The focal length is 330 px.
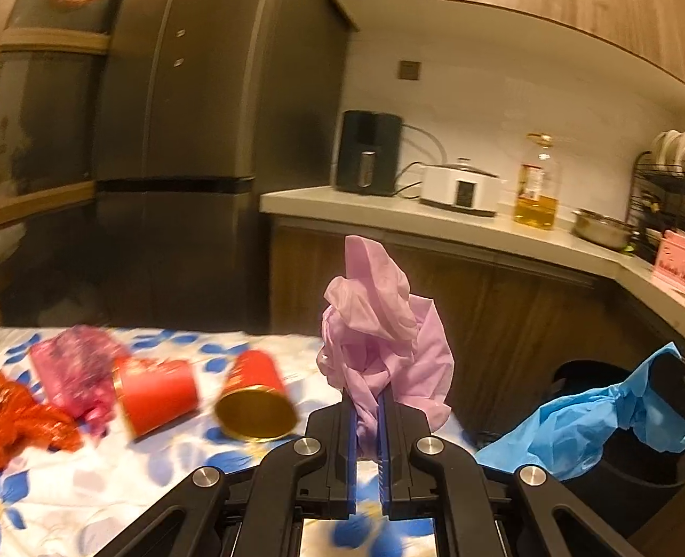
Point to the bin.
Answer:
[646,466]

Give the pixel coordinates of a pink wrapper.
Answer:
[76,375]

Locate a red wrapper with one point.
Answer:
[17,423]

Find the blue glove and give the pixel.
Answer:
[572, 423]

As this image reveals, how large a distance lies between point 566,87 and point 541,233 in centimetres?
76.1

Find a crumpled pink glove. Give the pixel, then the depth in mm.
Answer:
[385,337], 103 mm

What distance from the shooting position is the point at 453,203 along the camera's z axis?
95.5cm

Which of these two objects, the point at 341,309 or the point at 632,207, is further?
the point at 632,207

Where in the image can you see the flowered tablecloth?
[49, 514]

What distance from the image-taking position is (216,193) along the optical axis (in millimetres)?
779

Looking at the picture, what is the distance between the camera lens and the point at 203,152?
75.5 centimetres

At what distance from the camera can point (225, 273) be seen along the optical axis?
0.846 m

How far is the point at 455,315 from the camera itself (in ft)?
2.724

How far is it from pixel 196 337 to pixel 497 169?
121.1cm

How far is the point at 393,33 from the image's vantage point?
3.639 ft

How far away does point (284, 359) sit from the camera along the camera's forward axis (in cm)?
43.7

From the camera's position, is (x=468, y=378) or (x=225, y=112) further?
(x=468, y=378)

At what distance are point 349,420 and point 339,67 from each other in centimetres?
138.9

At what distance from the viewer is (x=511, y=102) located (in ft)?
3.492

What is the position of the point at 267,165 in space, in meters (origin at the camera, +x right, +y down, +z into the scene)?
(-0.212, -0.318, 0.872)

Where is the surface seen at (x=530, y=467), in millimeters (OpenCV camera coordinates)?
(44, 45, 60)

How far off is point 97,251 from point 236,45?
2.976 ft

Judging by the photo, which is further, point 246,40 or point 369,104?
point 369,104
